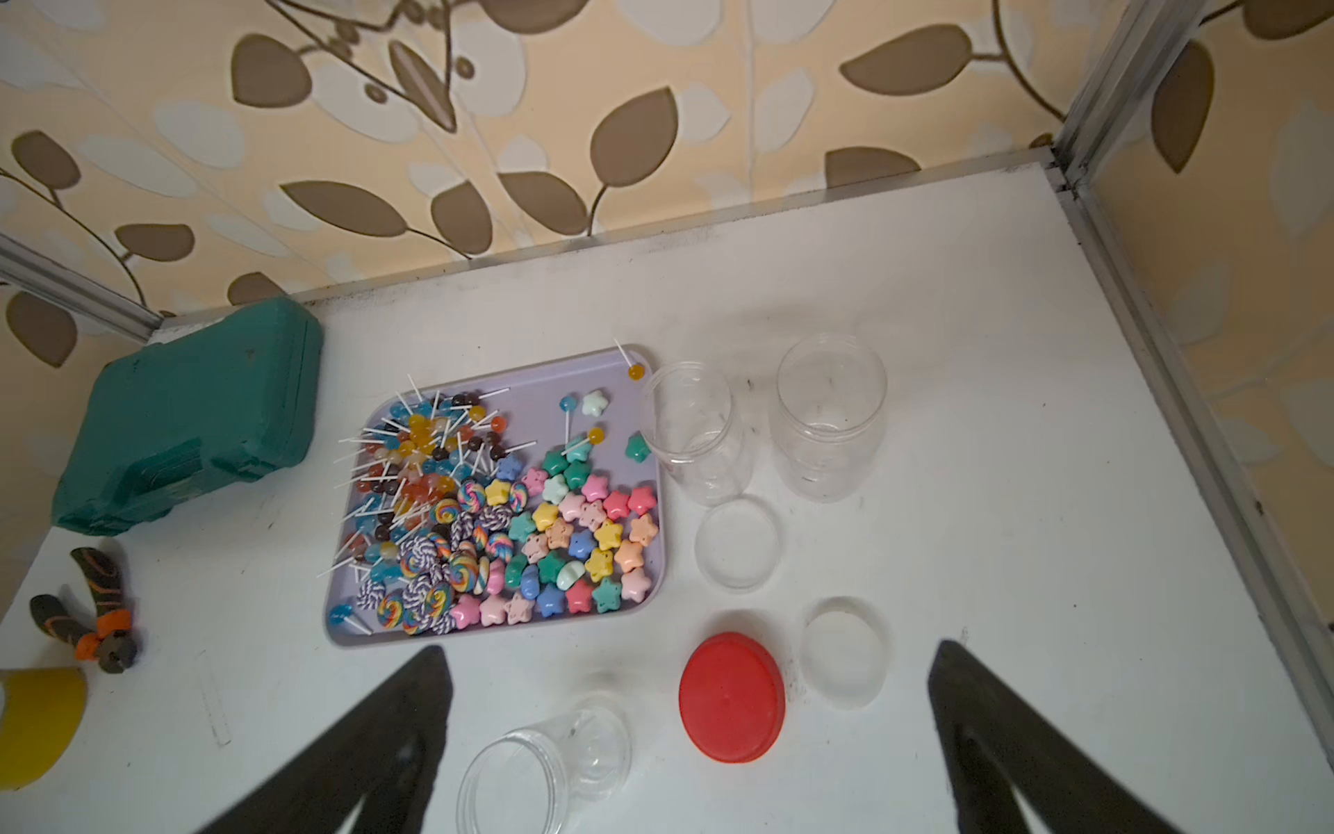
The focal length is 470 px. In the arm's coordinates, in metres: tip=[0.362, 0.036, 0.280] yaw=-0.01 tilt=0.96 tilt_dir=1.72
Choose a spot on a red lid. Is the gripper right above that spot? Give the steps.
Red lid: pixel (731, 696)
Spot straight below the gripper: (758, 672)
Error right in the image: about -0.019 m
Error up in the image: about -0.013 m
Image right, in the arm's axes = (cos(yaw), sin(yaw)) = (cos(-0.01), sin(-0.01)) = (1.000, -0.010)
Image up, in the arm's axes = (-sin(yaw), cos(yaw)) = (0.010, 1.000)
Move = error right * image right + error up * image up = -0.019 * (1.000, -0.010) + (-0.013) * (0.010, 1.000) = (-0.019, -0.013) m
Goal = tip + move = (0.362, 0.036) + (-0.019, -0.013) = (0.343, 0.023) m
Length of the move = sqrt((-0.019)^2 + (-0.013)^2) = 0.023 m
Lined up (within 0.02 m)? 0.023 >= 0.02, so no
